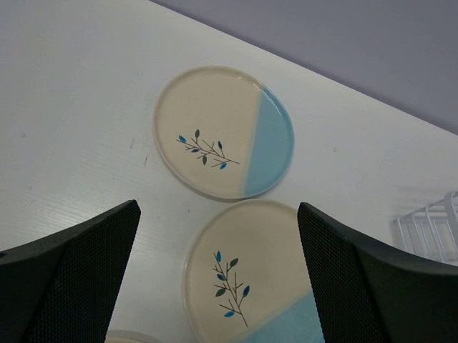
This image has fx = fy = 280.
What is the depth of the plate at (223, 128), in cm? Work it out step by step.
Actual size ≈ 21.0 cm
Edge pixels: (166, 86), (279, 179)
Apparent size = √((279 − 166)² + (179 − 86)²) = 146 px
Depth = focal length × actual size / apparent size = 280 × 21.0 / 146 = 40.3 cm
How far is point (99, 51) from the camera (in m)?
0.39
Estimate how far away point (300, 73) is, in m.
0.49
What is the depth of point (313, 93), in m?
0.48
